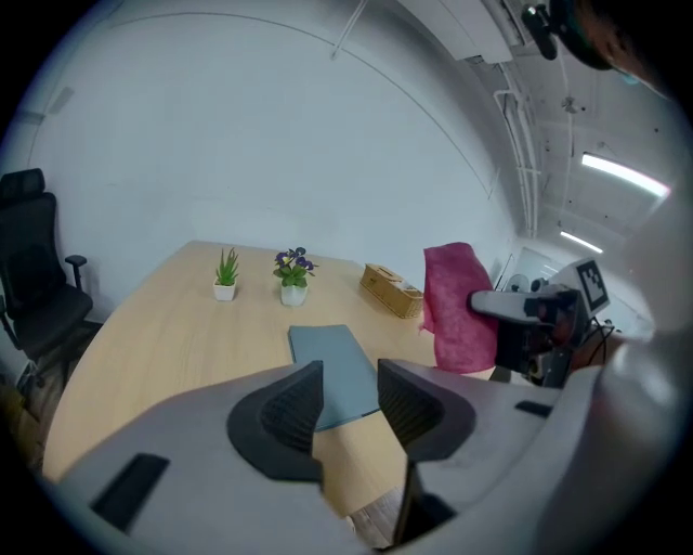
As for the surface at <453, 317> and the notebook near <322, 352>, the farther away is the notebook near <322, 352>.
The range from the camera to the surface at <260, 222> is 849 mm.
The distance between the lens and the cloth near <456, 306> is 162 mm.
